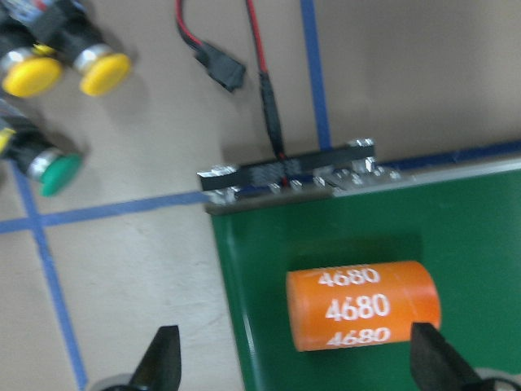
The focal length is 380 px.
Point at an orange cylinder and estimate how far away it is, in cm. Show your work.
Position in the image: (359, 305)
Edge pixels: (289, 312), (438, 297)
Span in pixels = √((438 - 289)² + (312 - 297)²) = 150 px
True span ≈ 8.7 cm
Distance = focal length · true span / span in pixels = 380 · 8.7 / 150 = 22.0 cm
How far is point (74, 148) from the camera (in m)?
0.291
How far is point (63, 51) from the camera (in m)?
0.255
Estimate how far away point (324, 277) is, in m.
0.225
